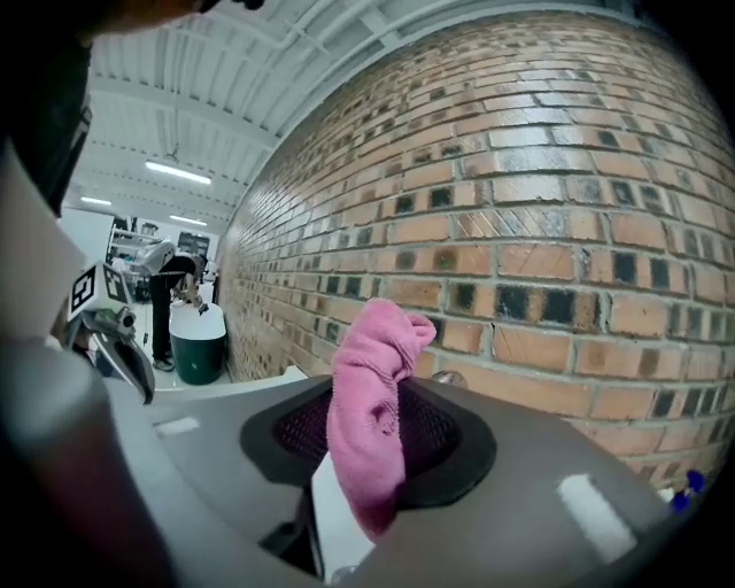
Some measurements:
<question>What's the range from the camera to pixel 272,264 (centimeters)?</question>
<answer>Roughly 78 centimetres.</answer>
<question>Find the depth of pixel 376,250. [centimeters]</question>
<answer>Roughly 37 centimetres.</answer>
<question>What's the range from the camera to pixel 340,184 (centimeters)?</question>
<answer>Roughly 49 centimetres.</answer>
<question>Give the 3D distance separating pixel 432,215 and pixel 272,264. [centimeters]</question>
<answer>Roughly 76 centimetres.</answer>
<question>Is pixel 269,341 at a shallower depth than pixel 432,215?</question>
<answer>Nope.</answer>
